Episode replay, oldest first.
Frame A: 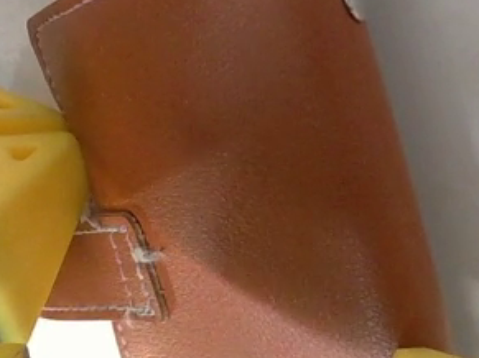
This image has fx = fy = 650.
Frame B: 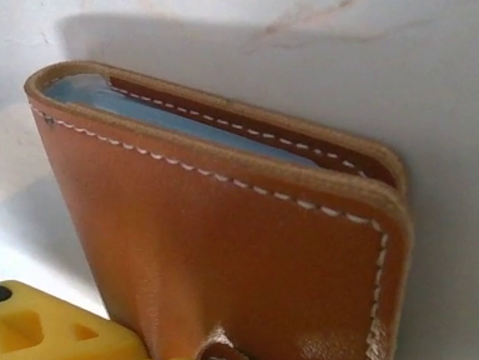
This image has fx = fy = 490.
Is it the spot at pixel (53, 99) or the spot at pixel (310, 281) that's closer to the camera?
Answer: The spot at pixel (310, 281)
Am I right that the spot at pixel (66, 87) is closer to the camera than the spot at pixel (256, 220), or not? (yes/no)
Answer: No
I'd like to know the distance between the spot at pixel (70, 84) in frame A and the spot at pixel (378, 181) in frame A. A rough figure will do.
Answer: 2 inches
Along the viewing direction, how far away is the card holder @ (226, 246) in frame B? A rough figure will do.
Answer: 3 inches
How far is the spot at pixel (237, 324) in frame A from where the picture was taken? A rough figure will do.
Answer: 4 inches
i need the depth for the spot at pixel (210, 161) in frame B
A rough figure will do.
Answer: 3 inches
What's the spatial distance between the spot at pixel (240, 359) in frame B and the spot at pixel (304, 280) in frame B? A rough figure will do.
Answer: 1 inch
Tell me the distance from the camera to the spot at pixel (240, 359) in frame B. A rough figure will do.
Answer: 3 inches
